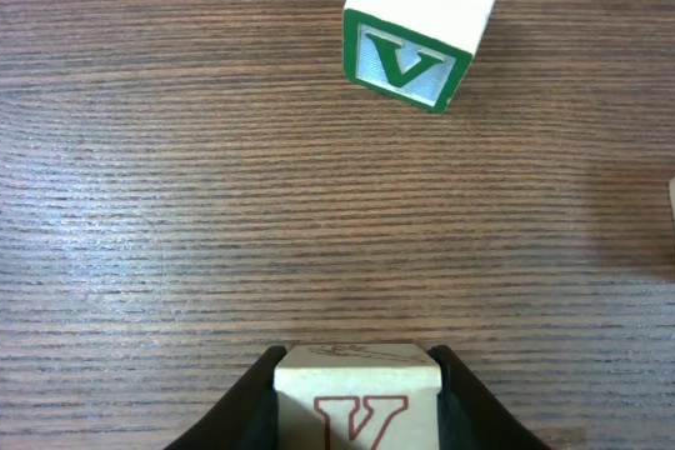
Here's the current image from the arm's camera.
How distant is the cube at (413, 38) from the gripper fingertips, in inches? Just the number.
3.0
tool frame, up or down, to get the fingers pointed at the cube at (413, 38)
up
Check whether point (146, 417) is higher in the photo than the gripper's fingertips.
No
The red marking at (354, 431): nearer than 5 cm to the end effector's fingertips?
Yes
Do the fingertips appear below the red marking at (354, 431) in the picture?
No
